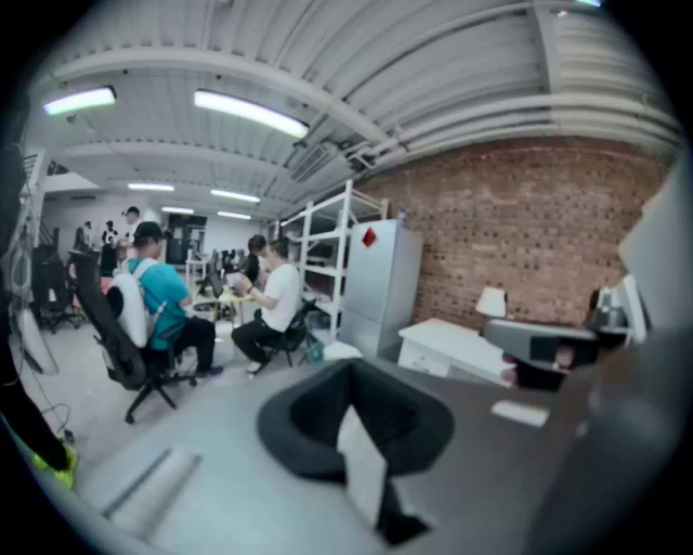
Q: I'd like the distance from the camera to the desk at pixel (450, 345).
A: About 822 mm.
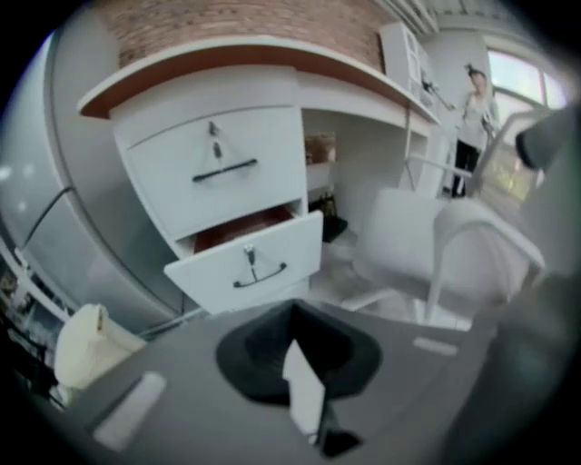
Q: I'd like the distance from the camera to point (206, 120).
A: About 153 mm.
